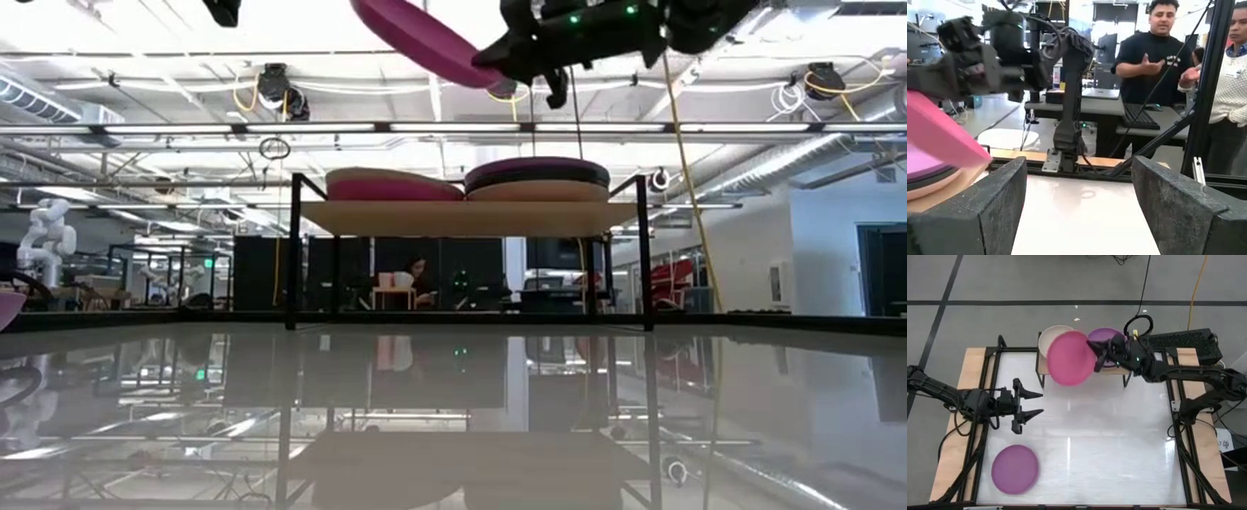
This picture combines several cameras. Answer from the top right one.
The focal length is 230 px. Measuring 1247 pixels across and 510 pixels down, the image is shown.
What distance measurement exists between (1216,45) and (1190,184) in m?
0.644

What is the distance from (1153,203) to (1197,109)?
25.12 inches

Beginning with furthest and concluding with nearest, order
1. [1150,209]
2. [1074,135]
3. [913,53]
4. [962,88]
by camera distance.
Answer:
[913,53]
[1074,135]
[962,88]
[1150,209]

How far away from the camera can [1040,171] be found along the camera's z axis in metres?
0.718

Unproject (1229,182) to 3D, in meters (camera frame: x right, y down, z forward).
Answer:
(0.466, 0.169, 0.736)

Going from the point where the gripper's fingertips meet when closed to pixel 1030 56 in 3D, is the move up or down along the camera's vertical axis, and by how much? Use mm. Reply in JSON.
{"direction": "up", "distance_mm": 145}

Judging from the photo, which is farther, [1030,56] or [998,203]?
[1030,56]

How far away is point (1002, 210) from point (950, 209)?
0.062 feet

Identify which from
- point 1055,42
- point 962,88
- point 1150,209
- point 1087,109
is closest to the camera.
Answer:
point 1150,209

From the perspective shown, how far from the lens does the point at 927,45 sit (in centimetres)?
372.0

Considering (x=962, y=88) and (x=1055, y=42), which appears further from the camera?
(x=1055, y=42)

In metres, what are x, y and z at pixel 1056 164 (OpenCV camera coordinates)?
(-0.068, 0.123, 0.754)

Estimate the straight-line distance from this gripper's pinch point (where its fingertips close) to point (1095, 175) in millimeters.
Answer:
626

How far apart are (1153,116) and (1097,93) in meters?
0.342

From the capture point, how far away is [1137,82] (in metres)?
1.488

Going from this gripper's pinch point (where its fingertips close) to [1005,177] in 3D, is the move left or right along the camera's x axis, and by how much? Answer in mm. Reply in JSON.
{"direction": "left", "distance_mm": 28}

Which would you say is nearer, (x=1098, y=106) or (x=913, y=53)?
(x=1098, y=106)

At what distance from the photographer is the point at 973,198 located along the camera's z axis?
0.064 metres

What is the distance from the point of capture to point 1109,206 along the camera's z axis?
597 millimetres

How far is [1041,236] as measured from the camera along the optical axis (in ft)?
1.576

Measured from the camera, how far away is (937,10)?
4127mm

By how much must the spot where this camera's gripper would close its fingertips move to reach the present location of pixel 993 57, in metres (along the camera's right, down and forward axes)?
(-0.103, -0.104, 0.160)

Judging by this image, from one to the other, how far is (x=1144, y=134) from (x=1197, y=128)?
1.132ft

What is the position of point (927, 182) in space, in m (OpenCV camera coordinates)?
(-0.220, 0.082, 0.317)

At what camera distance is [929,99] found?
0.900ft

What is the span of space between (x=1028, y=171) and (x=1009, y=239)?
65.9cm

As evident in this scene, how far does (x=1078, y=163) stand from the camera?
0.779 metres
